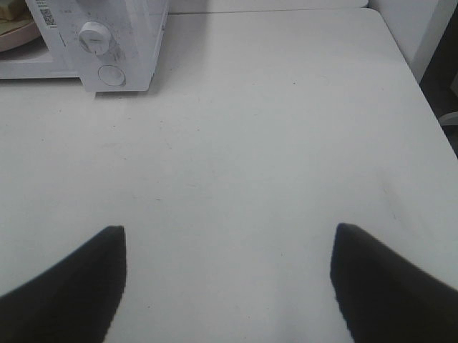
[request] side-to-side offset of the round button @ x=111, y=75 from fingertips
A. left by 15.4 cm
B. right by 15.4 cm
[reply] A. left by 15.4 cm
[request] Forward distance along the gripper's axis, fingertips to the round button @ x=111, y=75?
A. 77.5 cm
B. 40.9 cm
[reply] B. 40.9 cm
[request] In the wrist cam, what up/down offset separates the end effector's pointing axis from the round button @ x=111, y=75? Give it in cm.
[reply] up by 0.1 cm
